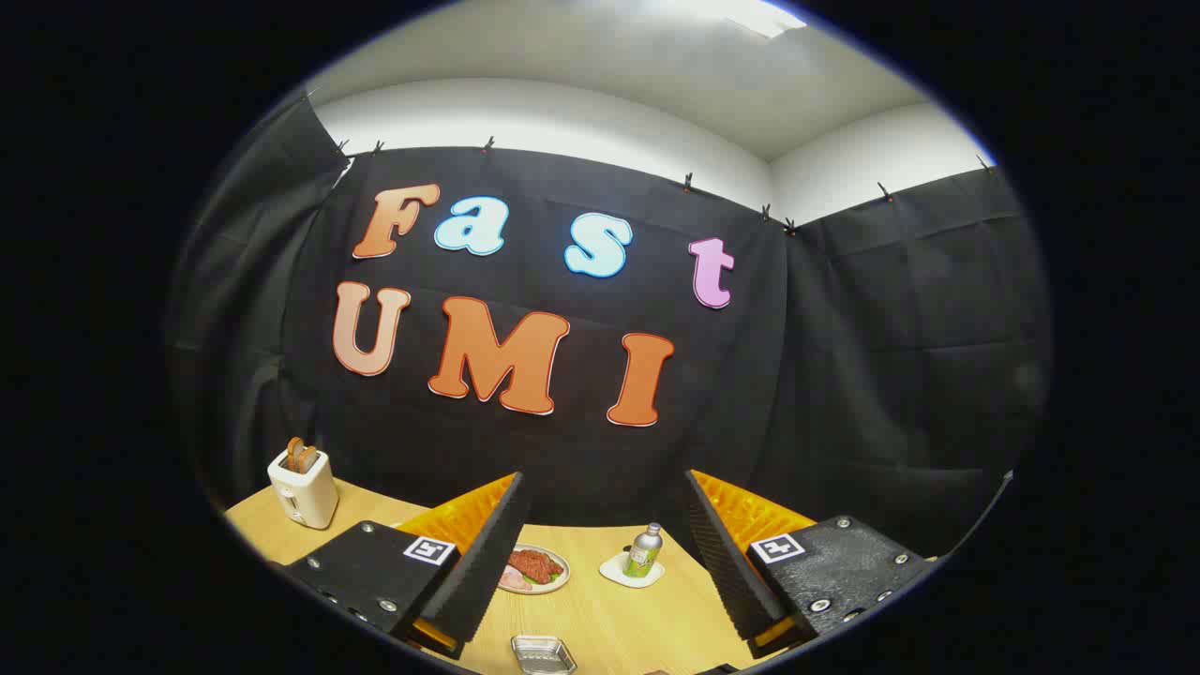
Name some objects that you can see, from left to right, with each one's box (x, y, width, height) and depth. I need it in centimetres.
1. orange letter: [333, 281, 78, 95]; 71.3 cm
2. orange letter: [352, 184, 88, 75]; 74.2 cm
3. orange letter: [428, 297, 142, 118]; 81.6 cm
4. blue letter: [434, 197, 75, 59]; 79.5 cm
5. red meat: [509, 550, 54, 34]; 48.7 cm
6. blue letter: [564, 213, 69, 65]; 86.2 cm
7. white square plate: [599, 551, 67, 37]; 53.5 cm
8. orange letter: [607, 334, 67, 93]; 87.7 cm
9. green bottle: [623, 523, 40, 55]; 50.0 cm
10. purple letter: [688, 238, 46, 71]; 93.0 cm

